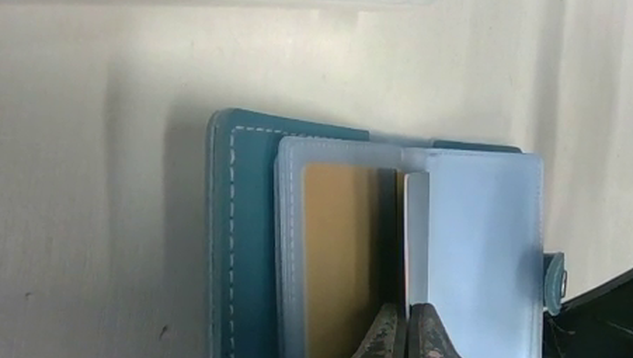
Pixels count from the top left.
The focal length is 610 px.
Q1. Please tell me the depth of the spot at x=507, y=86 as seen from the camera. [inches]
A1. 9

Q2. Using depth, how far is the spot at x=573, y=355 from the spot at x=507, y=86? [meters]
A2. 0.10

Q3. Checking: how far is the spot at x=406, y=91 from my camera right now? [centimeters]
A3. 18

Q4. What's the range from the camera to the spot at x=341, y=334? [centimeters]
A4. 15

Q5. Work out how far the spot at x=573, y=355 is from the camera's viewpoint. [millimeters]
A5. 203

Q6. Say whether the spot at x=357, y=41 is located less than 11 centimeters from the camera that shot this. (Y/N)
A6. N

